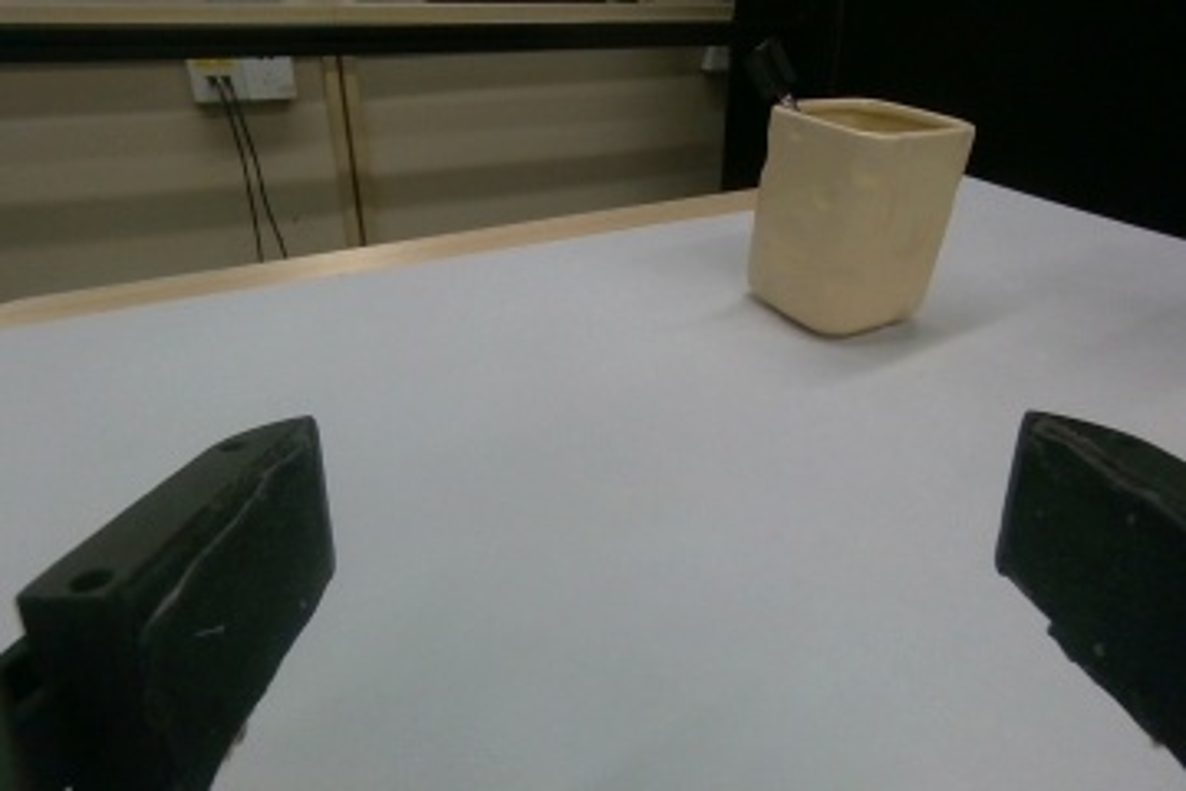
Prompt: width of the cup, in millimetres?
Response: Approximately 96 millimetres.

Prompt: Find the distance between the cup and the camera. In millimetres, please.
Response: Approximately 334 millimetres.

